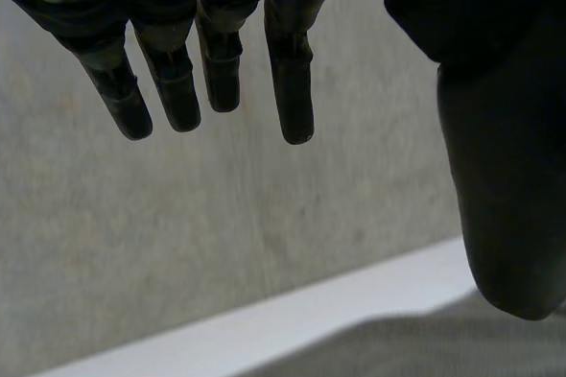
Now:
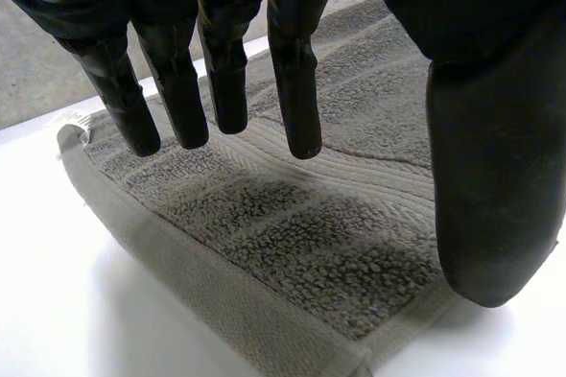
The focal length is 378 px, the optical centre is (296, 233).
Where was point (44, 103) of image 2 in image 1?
[202, 310]
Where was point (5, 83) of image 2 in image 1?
[180, 296]
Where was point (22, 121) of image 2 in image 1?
[183, 324]
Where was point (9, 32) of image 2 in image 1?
[194, 260]
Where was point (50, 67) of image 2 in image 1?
[214, 284]
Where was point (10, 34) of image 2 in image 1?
[194, 261]
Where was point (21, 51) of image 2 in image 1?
[198, 272]
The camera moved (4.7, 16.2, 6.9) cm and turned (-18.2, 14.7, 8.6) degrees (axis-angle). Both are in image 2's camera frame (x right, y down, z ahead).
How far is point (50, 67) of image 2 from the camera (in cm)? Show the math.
Match in image 1: (214, 284)
Lens distortion: small
With the camera's turn undone = (214, 284) rotated by (18.2, -14.7, -8.6) degrees = (103, 183)
Shift in y = 183 − 67 = 116 px
Pixels from centre = 183 − 233 = -50 px
Depth = (focal length × move down − pixels from centre × move ahead) / shift = (378 × 16.2 − (-50) × 6.9) / 116 = (6123.6 − (-345)) / 116 = 6468.6 / 116 = 55.8 cm
